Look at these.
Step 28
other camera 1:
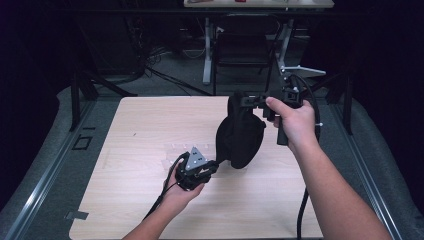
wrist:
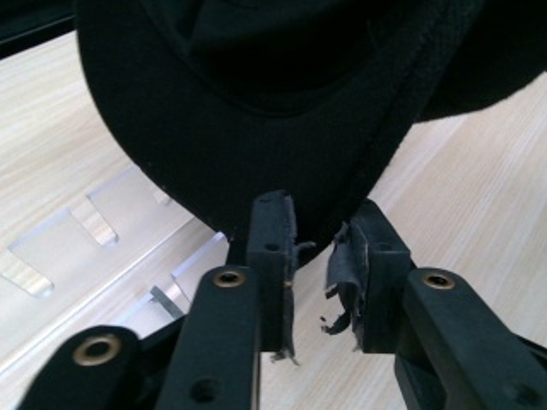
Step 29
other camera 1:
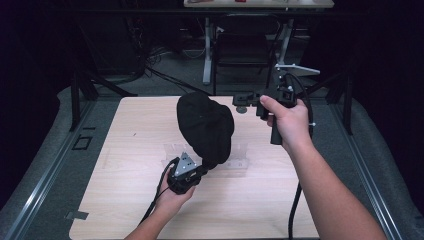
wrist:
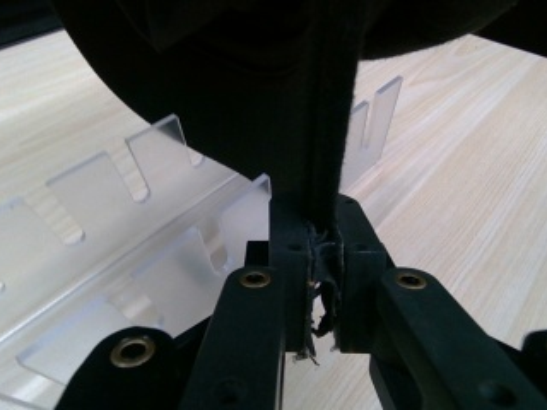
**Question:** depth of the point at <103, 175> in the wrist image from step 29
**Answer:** About 7 in

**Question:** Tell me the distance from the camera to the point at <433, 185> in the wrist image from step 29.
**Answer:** About 10 in

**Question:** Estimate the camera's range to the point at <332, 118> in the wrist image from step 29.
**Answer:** About 3 in

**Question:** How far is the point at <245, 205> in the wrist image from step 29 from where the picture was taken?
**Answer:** About 6 in

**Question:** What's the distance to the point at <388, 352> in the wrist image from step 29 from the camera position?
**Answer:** About 3 in

